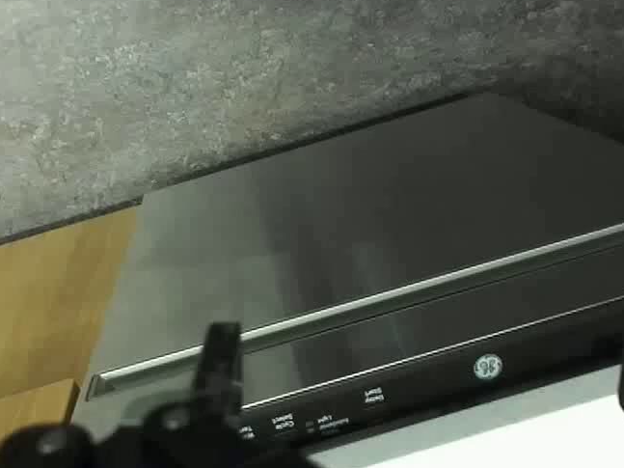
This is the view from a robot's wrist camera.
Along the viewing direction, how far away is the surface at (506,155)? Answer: ~82.4 cm
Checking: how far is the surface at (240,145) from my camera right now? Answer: ~125.8 cm
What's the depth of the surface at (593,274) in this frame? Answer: ~53.4 cm
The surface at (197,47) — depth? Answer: ~119.3 cm
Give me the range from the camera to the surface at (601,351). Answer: ~50.7 cm
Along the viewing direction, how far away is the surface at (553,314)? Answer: ~50.1 cm
